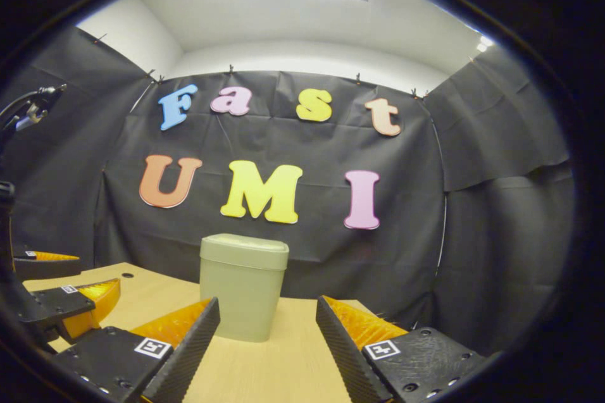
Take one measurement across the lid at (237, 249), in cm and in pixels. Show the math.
True span ≈ 19.1 cm
Opposite edges: (200, 244), (287, 257)
Span in pixels = √((287 − 200)² + (257 − 244)²) = 88 px
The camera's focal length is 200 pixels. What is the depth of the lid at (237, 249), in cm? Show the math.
Depth = focal length × true span / span in pixels = 200 × 19.1 / 88 = 43.4 cm
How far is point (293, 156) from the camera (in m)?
0.928
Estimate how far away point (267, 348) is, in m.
0.411
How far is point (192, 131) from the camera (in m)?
0.939
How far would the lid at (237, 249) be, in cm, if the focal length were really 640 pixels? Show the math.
Depth = focal length × true span / span in pixels = 640 × 19.1 / 88 = 138.9 cm
